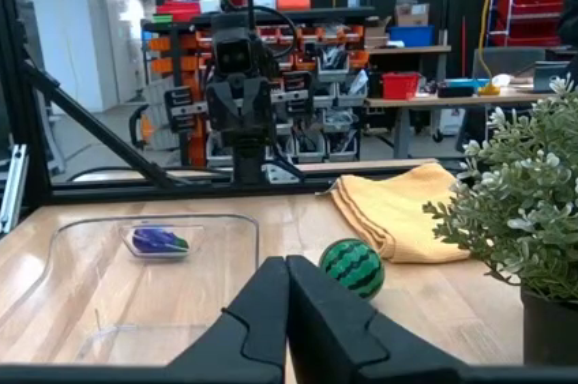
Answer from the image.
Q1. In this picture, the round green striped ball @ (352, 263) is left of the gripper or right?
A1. Right

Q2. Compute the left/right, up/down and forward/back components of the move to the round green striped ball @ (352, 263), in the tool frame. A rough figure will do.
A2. Right: 9 cm, down: 14 cm, forward: 26 cm

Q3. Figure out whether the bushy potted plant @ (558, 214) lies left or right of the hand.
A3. Right

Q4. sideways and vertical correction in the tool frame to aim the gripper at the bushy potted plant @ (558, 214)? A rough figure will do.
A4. Right: 16 cm, down: 4 cm

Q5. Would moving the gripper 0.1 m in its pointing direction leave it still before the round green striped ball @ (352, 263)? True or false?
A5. True

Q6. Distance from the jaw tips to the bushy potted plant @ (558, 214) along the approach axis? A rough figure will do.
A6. 12 cm

